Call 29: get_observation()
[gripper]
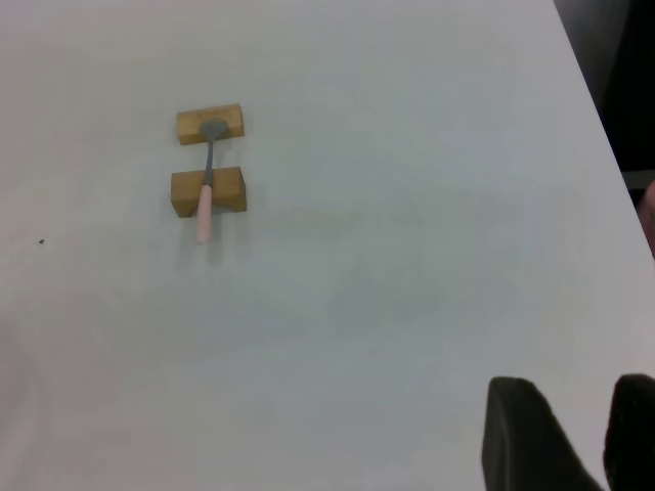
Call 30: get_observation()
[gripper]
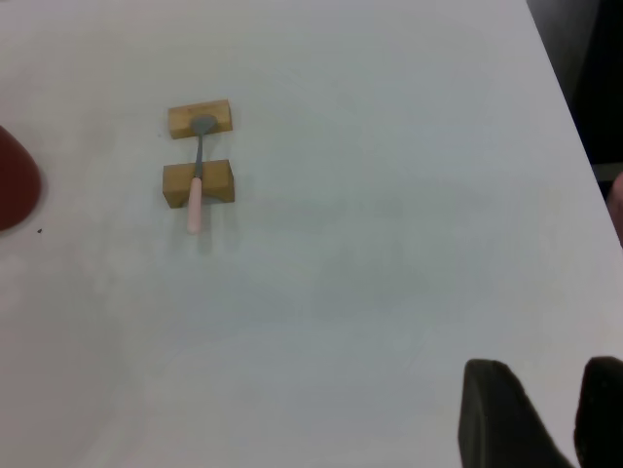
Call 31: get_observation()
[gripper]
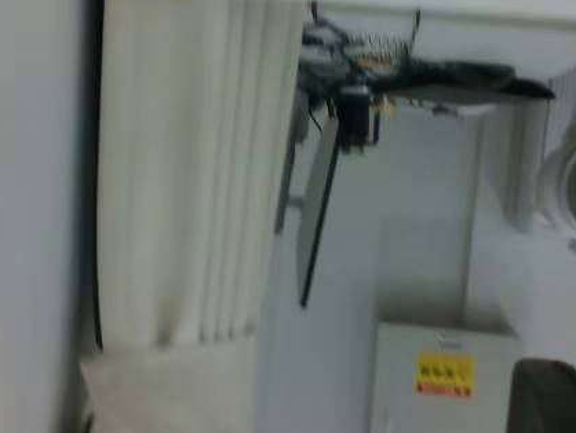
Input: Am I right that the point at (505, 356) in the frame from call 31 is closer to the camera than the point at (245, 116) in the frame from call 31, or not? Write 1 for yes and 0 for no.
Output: 0
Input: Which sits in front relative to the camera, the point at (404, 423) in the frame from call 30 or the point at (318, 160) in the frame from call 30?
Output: The closer one is the point at (404, 423) in the frame from call 30.
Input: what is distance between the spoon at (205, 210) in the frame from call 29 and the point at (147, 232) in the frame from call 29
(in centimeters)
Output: 6.0 cm or so.
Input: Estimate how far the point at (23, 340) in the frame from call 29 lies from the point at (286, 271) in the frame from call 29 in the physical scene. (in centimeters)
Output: Estimated: 20.5 cm.
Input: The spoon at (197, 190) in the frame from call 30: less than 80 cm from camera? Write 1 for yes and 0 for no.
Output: 1
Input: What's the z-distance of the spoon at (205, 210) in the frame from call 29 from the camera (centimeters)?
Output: It's 49.1 cm away.
